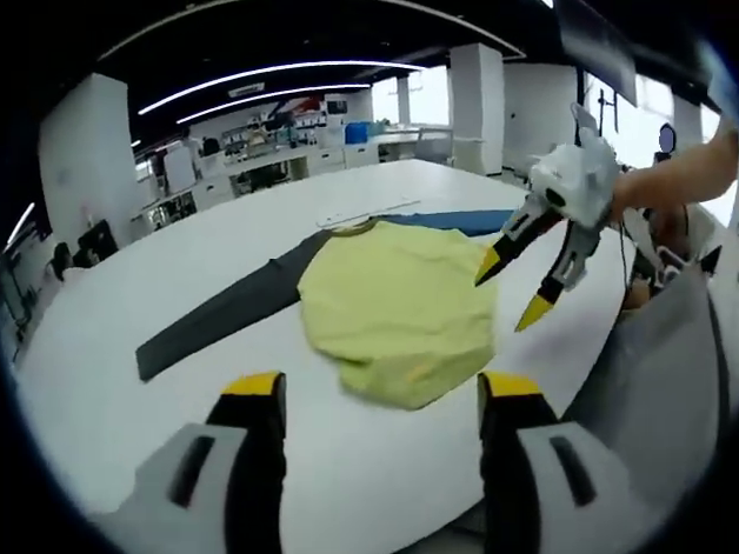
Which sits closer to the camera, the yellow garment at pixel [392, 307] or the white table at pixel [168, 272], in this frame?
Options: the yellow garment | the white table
the yellow garment
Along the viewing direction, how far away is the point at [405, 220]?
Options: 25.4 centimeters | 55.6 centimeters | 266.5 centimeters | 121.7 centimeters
55.6 centimeters
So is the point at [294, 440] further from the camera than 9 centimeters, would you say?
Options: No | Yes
Yes
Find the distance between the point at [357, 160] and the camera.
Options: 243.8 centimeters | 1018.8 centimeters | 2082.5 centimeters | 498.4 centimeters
243.8 centimeters
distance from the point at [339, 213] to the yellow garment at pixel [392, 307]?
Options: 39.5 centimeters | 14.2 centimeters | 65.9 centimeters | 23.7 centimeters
39.5 centimeters
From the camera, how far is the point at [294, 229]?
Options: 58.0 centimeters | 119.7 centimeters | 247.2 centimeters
58.0 centimeters
